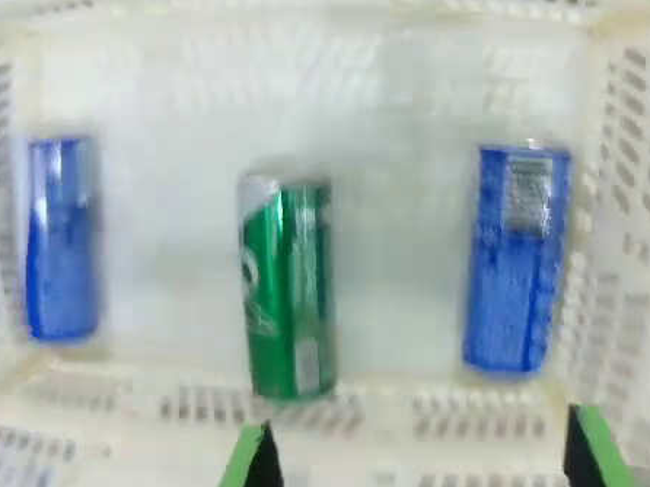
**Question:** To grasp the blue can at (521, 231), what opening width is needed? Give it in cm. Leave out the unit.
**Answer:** 5.0

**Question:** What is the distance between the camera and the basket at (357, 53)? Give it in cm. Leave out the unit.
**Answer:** 28.1

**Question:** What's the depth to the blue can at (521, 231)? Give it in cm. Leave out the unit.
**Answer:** 26.9

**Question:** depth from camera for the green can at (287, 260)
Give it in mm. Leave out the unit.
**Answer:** 275

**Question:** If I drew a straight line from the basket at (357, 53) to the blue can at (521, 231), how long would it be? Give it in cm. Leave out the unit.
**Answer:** 13.6

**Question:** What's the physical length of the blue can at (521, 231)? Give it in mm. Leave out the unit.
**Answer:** 126

